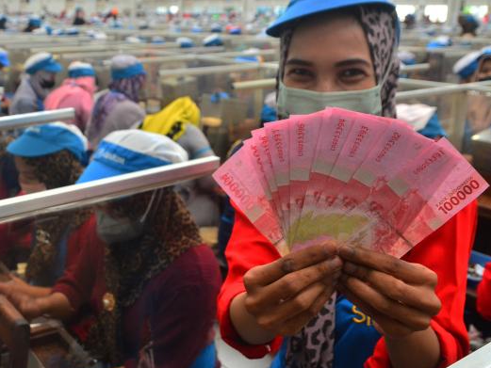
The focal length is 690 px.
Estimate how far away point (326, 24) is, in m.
0.946
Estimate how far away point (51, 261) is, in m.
1.326
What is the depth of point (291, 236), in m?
0.746
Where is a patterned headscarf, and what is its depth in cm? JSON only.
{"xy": [322, 325], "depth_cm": 93.6}
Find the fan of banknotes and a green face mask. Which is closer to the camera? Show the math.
Fan of banknotes: pixel (348, 182), depth ≈ 71.1 cm
Green face mask: pixel (327, 100), depth ≈ 93.6 cm
Depths: 71.1 < 93.6
Closer: fan of banknotes
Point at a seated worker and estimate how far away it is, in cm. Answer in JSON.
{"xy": [139, 296], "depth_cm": 128.8}
